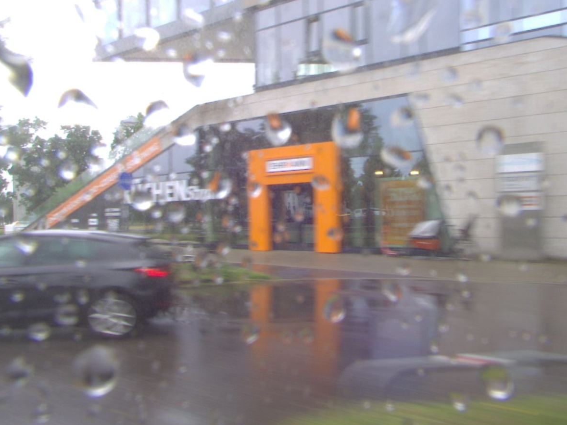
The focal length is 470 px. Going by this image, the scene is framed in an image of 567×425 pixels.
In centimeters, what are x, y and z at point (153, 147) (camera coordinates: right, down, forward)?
(-656, -316, 2419)

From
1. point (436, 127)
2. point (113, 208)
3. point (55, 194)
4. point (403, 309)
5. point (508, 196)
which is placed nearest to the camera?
point (403, 309)

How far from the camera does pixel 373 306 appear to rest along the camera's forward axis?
836 cm

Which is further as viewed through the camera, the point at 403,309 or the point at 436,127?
the point at 436,127

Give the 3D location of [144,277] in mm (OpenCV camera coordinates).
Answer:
(-1844, 836, 6330)

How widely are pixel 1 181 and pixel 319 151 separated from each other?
212 feet

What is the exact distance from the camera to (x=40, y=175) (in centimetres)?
6924

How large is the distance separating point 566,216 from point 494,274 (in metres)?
3.63

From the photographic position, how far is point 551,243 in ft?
45.6

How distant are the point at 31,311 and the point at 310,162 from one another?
13.2 meters

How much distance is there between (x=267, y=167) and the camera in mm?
19372

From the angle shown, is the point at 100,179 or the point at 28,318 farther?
the point at 100,179

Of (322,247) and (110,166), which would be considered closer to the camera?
(322,247)

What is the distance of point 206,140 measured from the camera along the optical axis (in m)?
37.8

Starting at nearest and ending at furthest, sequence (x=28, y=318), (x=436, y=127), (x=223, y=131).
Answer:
1. (x=28, y=318)
2. (x=436, y=127)
3. (x=223, y=131)

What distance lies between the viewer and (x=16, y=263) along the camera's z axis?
20.8 feet

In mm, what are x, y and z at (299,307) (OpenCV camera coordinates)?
(292, 1609, 8246)

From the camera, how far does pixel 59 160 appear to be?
70.3 m

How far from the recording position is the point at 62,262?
6.26 m

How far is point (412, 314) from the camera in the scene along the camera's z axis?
764 centimetres

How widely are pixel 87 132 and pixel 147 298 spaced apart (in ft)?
237

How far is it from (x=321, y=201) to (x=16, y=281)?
12889 millimetres

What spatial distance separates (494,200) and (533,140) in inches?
80.8
